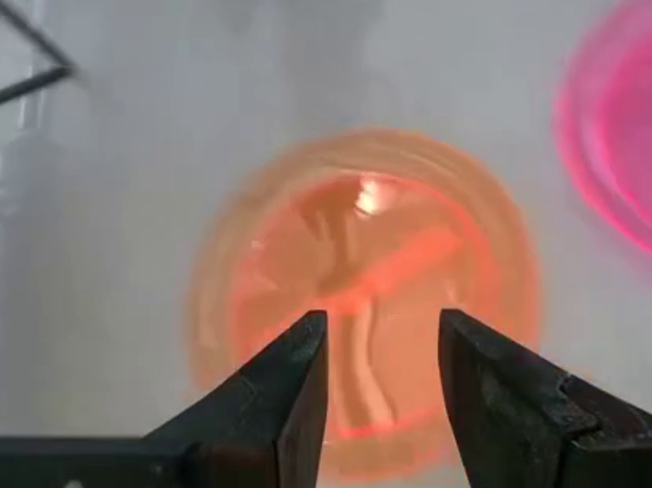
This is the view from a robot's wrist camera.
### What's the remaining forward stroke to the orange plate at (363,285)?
4.5 in.

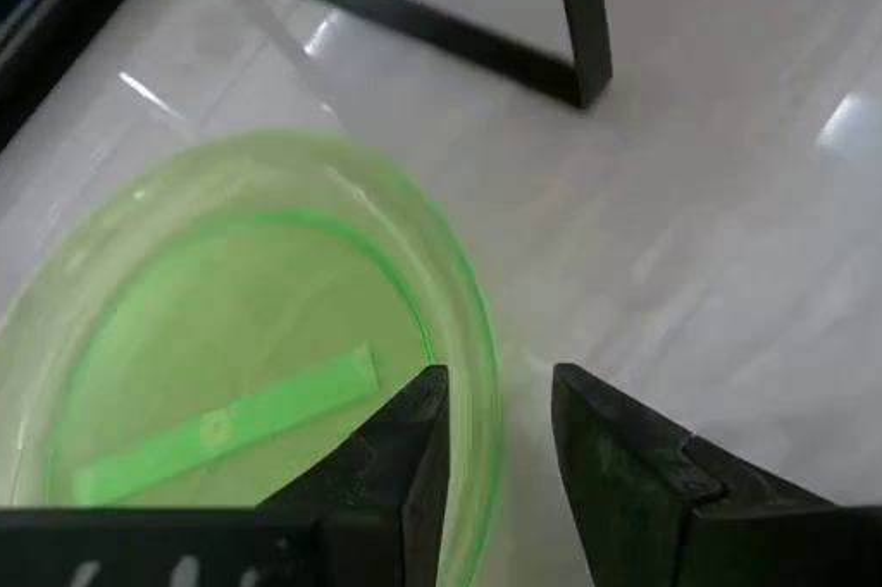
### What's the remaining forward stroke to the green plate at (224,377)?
1.6 in.

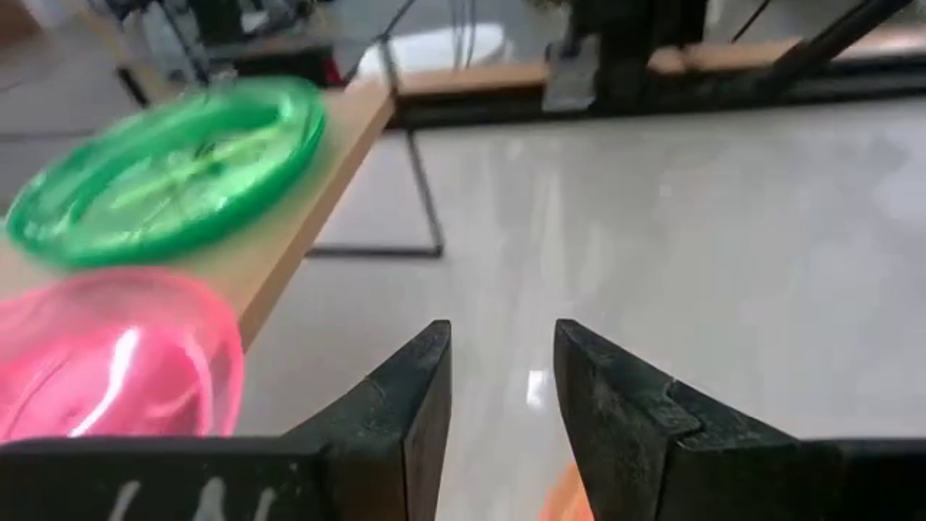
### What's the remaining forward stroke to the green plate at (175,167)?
5.9 in.

